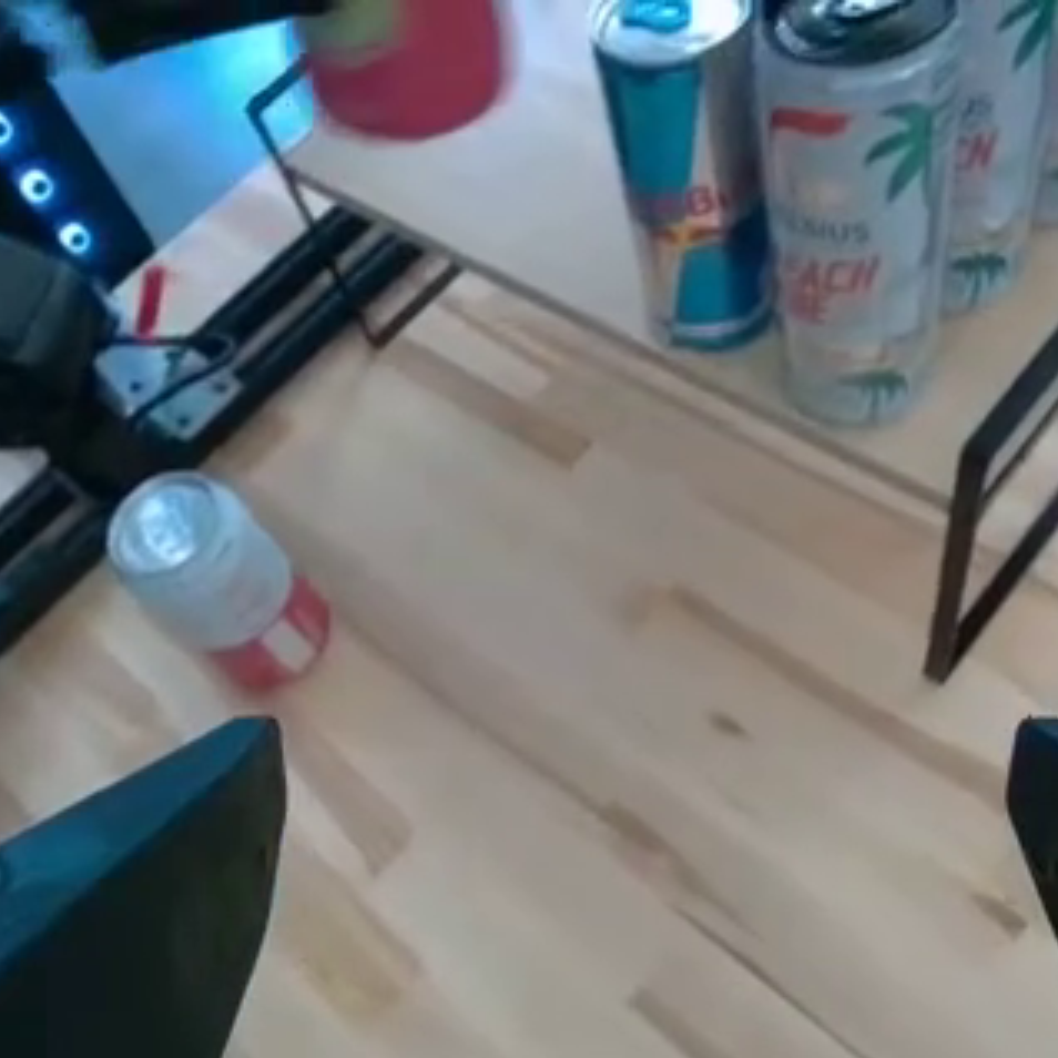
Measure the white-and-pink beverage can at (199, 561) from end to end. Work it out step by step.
True size ~ 12.9 cm
Edge pixels: (136, 488), (299, 677)
Size in pixels = sqrt((299 - 136)**2 + (677 - 488)**2) = 250 px
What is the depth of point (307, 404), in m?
0.688
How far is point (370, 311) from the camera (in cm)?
71.7
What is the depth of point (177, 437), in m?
0.668
